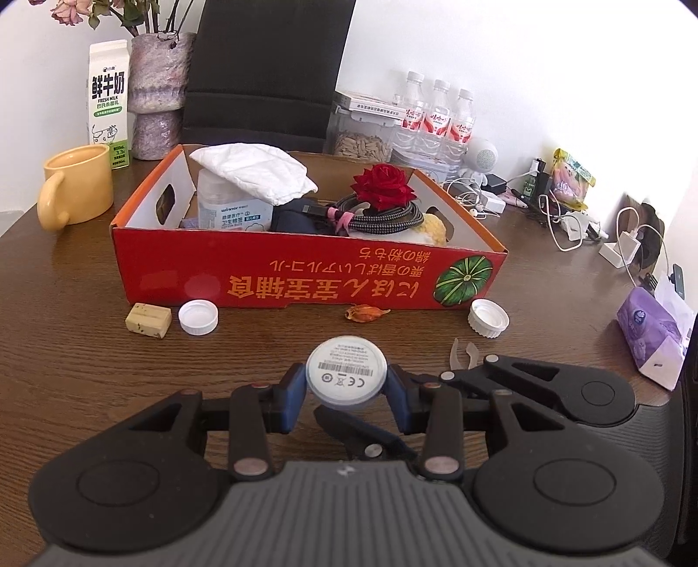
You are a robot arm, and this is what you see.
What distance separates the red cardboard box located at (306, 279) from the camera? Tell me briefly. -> That's 244 mm.
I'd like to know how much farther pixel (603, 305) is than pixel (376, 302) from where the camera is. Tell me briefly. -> 141 mm farther.
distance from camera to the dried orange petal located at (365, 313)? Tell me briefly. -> It's 265 mm away.
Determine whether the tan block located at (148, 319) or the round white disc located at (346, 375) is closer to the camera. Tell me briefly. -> The round white disc is nearer the lens.
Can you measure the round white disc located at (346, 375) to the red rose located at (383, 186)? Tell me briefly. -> Straight line: 219 mm.
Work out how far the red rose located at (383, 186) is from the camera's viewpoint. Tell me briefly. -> It's 303 mm away.
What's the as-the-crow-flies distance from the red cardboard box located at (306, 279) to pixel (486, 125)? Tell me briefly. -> The distance is about 672 mm.
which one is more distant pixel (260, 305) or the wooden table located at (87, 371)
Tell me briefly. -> Pixel (260, 305) lies farther out.
